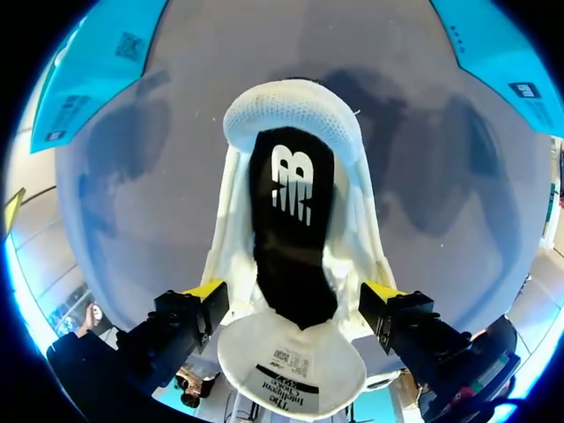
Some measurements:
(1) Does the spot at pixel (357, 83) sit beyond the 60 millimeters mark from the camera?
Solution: Yes
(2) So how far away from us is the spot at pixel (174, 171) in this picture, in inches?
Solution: 6.6 inches
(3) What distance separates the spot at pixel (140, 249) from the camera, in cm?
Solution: 20.9 centimeters
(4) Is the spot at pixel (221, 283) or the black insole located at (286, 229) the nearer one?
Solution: The spot at pixel (221, 283)
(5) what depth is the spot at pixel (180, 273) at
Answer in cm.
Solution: 21.6 centimeters
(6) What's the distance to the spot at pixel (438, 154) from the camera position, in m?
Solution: 0.148 meters
